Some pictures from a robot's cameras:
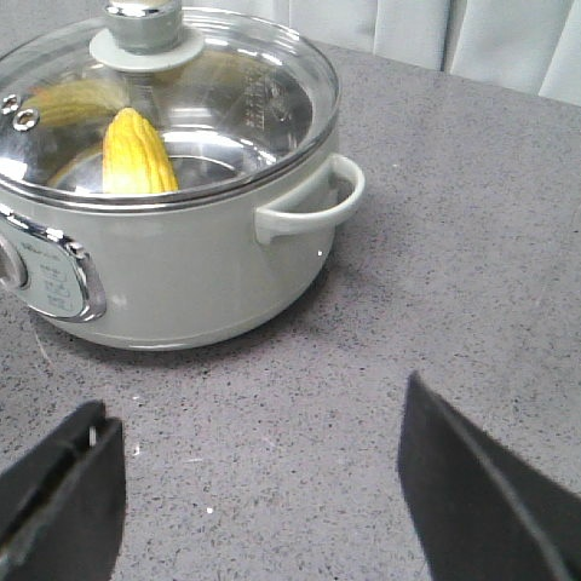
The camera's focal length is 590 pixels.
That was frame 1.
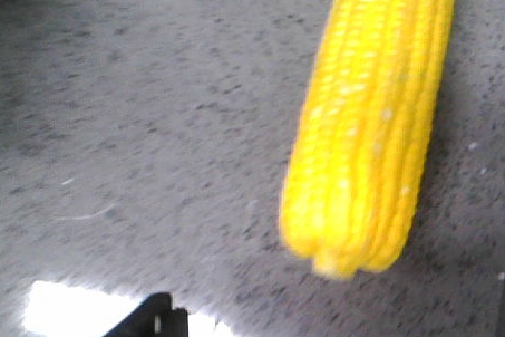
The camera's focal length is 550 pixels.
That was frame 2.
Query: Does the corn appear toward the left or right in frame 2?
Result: right
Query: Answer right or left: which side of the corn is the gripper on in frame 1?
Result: right
